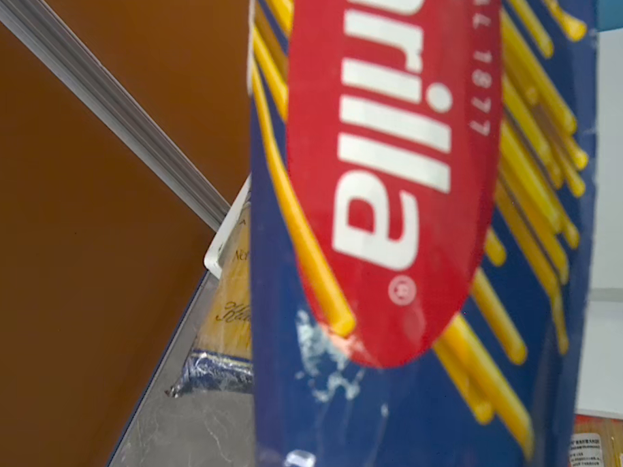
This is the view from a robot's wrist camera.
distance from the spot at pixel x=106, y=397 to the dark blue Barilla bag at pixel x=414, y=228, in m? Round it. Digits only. 0.87
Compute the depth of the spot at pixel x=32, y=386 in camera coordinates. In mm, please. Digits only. 744
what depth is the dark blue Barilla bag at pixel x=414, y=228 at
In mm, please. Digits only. 58
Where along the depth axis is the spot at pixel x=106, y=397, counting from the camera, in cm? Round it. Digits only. 82
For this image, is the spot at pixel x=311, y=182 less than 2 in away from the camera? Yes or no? No.
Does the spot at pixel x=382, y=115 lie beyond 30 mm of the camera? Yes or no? Yes.
